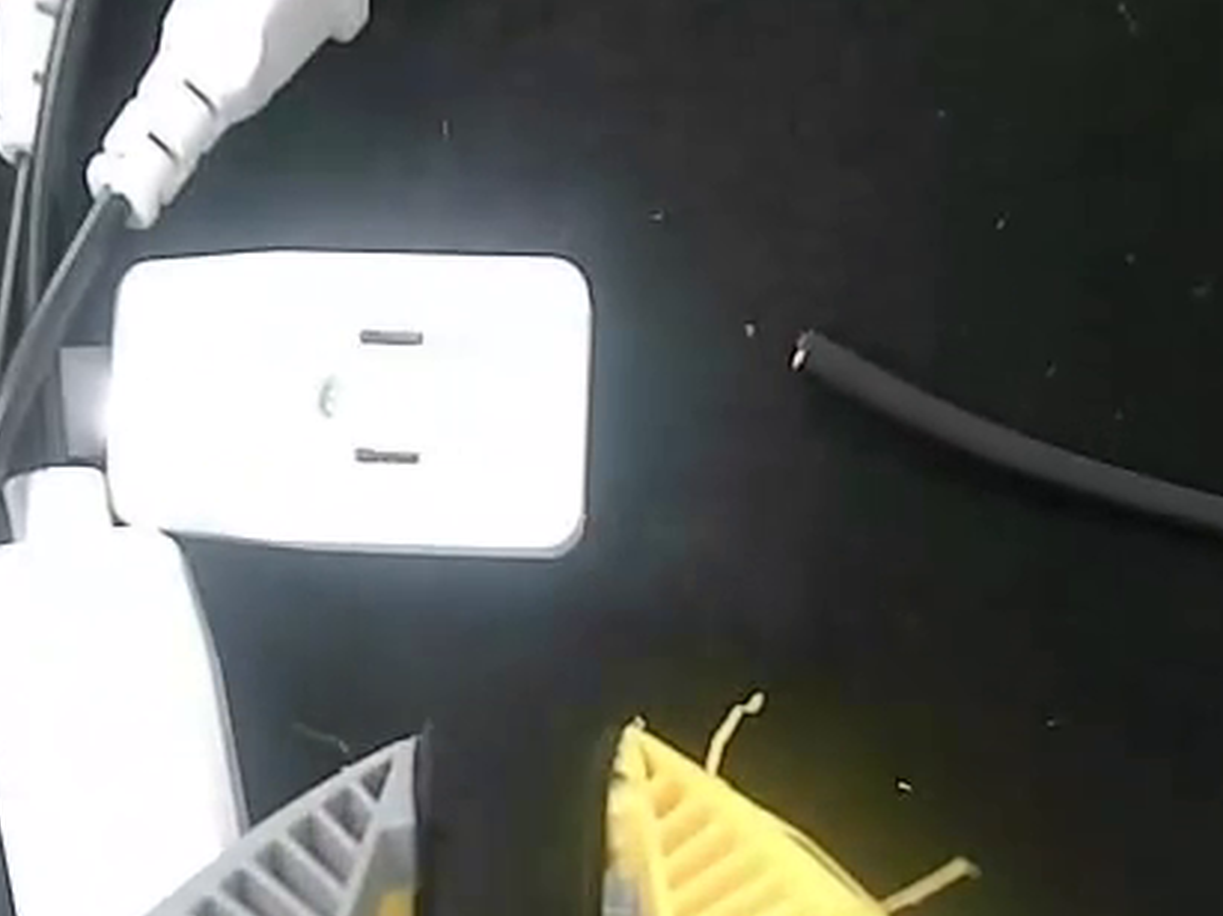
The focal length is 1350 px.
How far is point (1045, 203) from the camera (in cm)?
16.5
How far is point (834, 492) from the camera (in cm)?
16.1
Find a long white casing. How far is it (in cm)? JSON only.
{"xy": [99, 744], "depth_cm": 12.8}
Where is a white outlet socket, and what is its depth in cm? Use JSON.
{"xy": [349, 402], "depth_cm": 13.9}
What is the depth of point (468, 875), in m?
0.16
